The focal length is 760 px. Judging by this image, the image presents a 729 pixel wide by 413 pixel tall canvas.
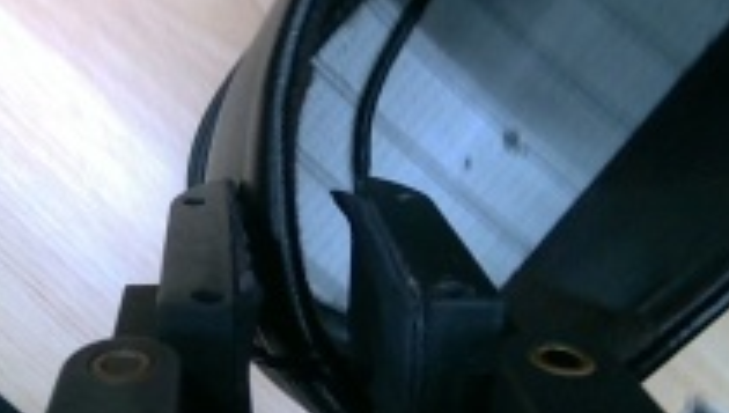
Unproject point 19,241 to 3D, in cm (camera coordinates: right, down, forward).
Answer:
(-8.7, 0.9, 18.0)

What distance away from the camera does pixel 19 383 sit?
18.8 cm

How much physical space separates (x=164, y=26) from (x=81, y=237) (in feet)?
0.186

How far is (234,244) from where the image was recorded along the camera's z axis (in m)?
0.088

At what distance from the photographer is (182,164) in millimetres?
180

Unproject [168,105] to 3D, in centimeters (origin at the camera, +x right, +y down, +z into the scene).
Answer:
(-4.7, -2.4, 17.6)

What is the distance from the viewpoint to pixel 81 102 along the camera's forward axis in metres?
0.175

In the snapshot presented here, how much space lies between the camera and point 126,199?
0.180 metres

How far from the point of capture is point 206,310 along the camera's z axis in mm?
74

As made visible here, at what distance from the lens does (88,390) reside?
0.064 meters

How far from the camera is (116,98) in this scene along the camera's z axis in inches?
6.89

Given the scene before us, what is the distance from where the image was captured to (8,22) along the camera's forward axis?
0.169m

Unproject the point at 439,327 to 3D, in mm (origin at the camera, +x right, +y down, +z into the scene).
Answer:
(7, 11, 74)

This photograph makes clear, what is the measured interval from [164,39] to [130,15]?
1.0 cm
